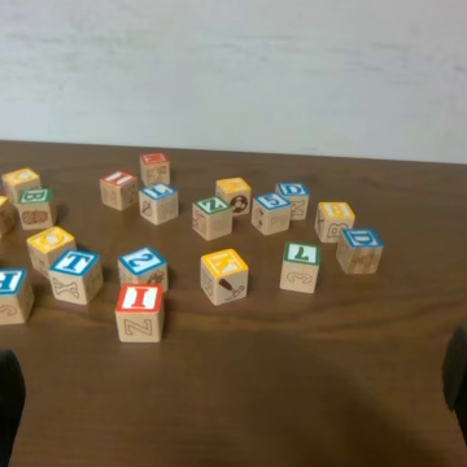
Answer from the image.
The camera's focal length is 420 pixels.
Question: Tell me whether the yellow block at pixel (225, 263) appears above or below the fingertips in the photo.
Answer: above

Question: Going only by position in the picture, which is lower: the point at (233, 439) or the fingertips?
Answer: the point at (233, 439)

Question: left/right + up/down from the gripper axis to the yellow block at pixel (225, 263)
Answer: left 0.2 inches, down 3.6 inches

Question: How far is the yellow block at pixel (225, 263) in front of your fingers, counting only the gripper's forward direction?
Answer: 8.8 inches

